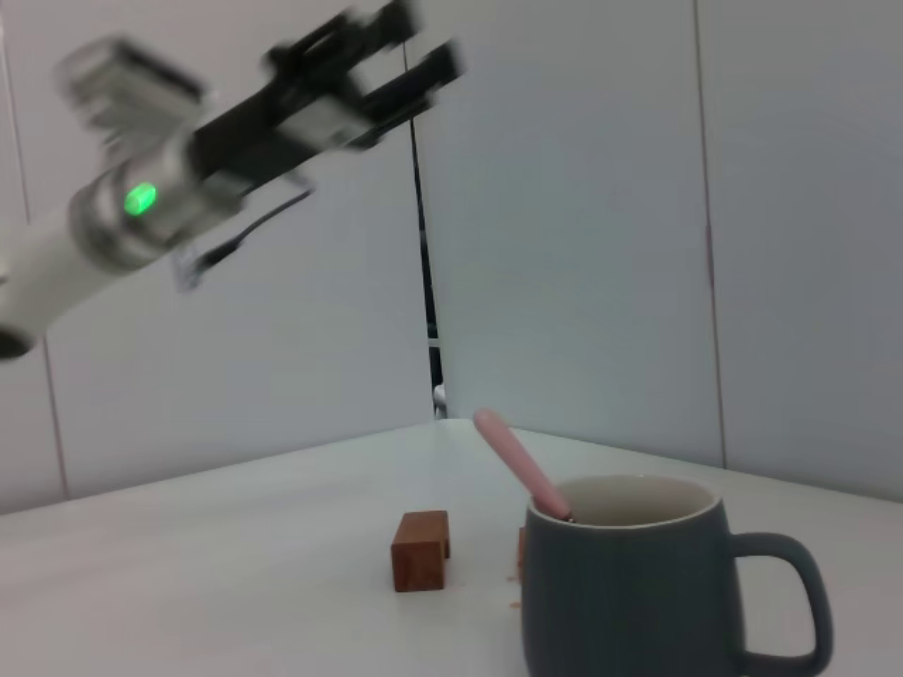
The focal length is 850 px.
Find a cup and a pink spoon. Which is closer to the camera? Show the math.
Cup: at (631, 588), depth: about 32.6 cm
Pink spoon: at (543, 490), depth: about 37.8 cm
Comparison: 32.6 < 37.8
Closer to the camera: cup
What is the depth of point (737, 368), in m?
0.700
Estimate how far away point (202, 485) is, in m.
0.814
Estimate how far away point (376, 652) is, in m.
0.436
